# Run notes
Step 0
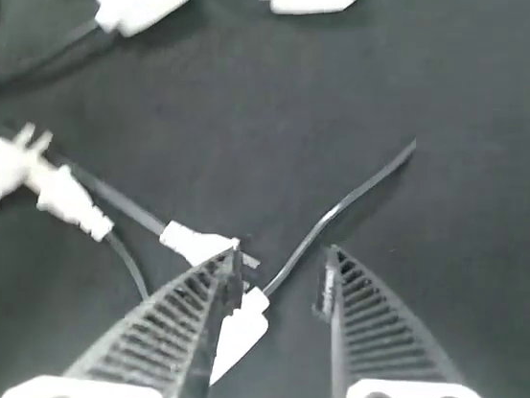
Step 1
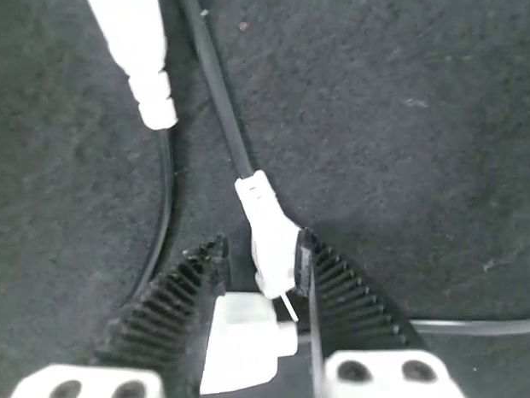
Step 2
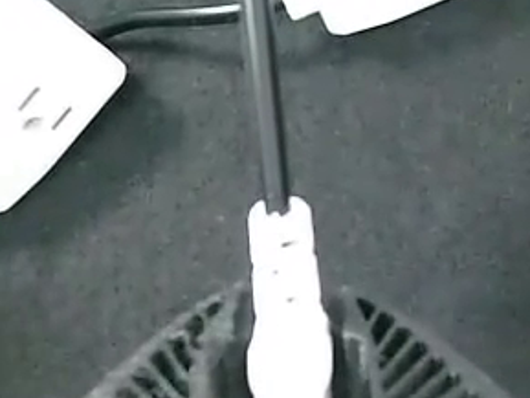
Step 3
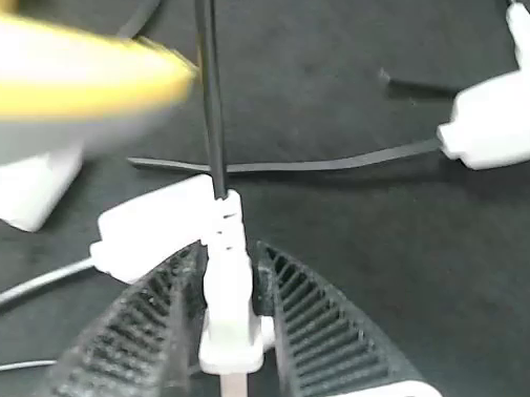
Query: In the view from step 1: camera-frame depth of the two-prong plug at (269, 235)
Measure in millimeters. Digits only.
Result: 126
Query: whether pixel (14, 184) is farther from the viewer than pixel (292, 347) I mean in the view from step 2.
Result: yes
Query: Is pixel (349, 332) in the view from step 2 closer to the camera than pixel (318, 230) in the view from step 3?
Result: yes
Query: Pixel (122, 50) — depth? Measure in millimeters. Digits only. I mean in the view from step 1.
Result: 94
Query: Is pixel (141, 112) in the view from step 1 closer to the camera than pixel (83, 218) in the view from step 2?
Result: yes
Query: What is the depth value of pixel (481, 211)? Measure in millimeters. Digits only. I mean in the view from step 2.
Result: 186
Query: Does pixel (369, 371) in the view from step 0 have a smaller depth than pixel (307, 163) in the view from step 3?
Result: yes
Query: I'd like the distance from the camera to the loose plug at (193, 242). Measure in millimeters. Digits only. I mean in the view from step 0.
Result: 233
